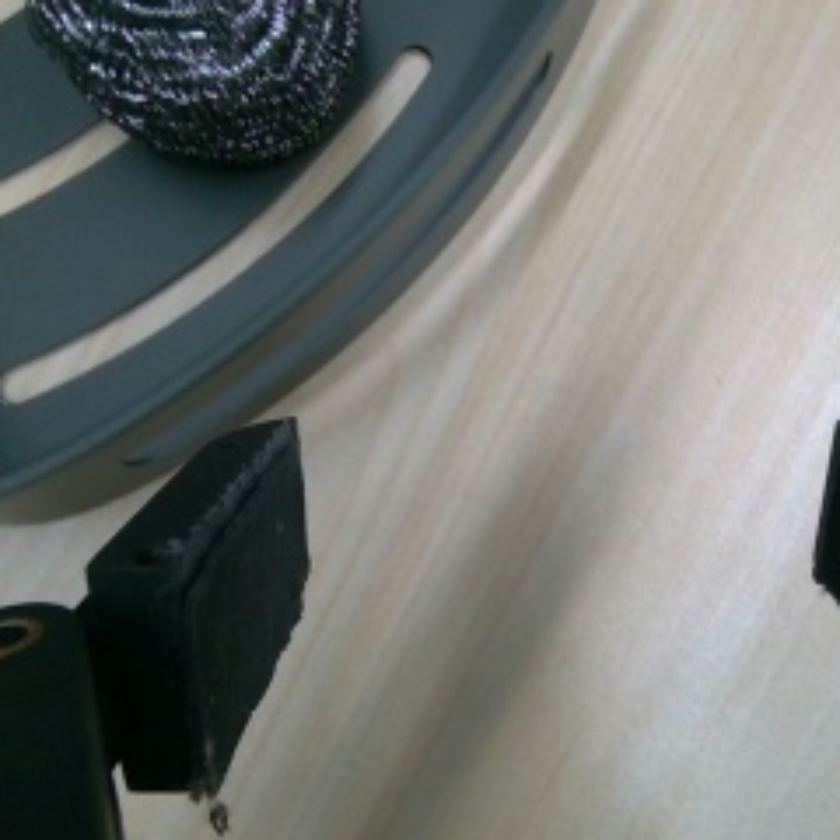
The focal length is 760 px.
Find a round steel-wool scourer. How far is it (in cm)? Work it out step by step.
Pixel: (215, 75)
Opposite edges: (75, 82), (344, 82)
Apparent size = 344 - 75 = 269 px
Real size: about 5.0 cm
Depth = focal length * real size / apparent size = 760 * 5.0 / 269 = 14.1 cm
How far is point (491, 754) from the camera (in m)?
0.155
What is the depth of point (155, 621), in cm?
6.6
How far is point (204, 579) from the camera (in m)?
0.070
